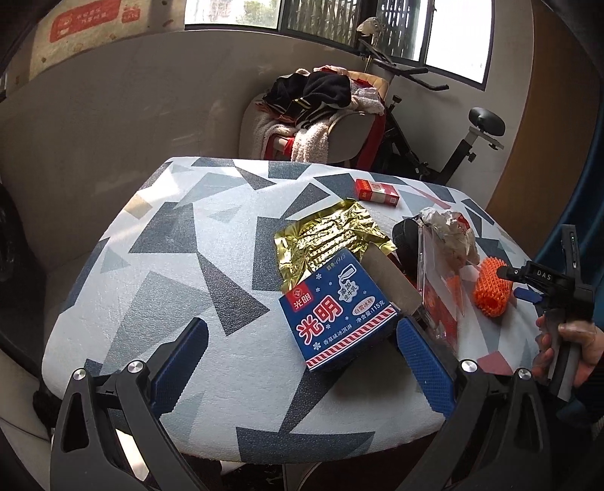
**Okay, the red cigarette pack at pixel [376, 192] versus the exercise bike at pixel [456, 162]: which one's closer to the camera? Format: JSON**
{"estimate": "red cigarette pack"}

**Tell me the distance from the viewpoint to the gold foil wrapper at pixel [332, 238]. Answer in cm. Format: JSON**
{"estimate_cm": 26.5}

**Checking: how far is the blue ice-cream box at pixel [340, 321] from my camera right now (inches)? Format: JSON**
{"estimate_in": 7.1}

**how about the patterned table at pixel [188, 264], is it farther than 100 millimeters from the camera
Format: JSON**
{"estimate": true}

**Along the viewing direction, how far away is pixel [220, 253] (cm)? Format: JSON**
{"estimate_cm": 29.5}

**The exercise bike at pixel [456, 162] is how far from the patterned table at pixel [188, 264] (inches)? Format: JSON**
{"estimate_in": 47.8}

